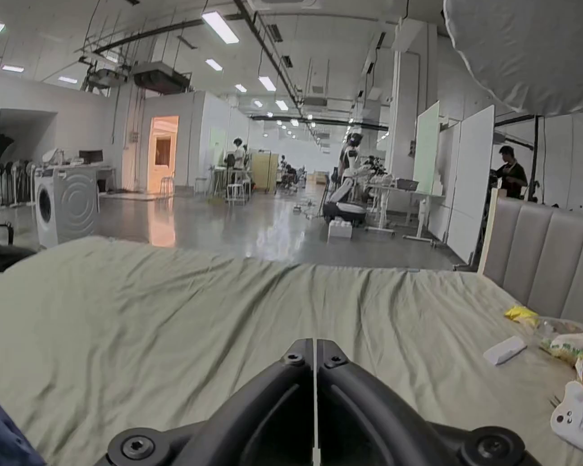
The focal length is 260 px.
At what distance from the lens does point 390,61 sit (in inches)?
213.63

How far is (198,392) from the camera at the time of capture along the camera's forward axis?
0.355m

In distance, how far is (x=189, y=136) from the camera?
6.609 metres

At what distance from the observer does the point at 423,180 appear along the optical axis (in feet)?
11.884

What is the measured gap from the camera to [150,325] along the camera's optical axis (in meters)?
0.513

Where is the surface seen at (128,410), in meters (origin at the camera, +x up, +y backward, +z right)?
(-0.273, -0.284, -0.262)

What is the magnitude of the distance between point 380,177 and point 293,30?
197.10 inches

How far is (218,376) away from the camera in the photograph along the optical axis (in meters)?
0.400

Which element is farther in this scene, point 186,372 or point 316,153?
point 316,153

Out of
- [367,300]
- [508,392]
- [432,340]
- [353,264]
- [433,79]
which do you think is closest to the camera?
[508,392]

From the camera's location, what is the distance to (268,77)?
6.668 meters

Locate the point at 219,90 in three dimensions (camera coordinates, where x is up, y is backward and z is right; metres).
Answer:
(4.437, -7.059, -2.350)

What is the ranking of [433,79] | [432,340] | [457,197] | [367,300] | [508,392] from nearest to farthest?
[508,392]
[432,340]
[367,300]
[457,197]
[433,79]

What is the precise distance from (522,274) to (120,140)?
8316mm

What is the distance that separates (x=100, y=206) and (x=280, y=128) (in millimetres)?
5212

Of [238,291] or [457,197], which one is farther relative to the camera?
[457,197]

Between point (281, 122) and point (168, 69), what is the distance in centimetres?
358.7

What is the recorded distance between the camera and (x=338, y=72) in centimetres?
660.3

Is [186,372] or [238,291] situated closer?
[186,372]

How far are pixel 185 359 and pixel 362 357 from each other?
1.150 ft

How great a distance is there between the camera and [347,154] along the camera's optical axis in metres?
3.872

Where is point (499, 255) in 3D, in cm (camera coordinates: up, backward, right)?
(-8.9, -78.4, 81.7)

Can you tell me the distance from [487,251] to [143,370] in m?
1.229
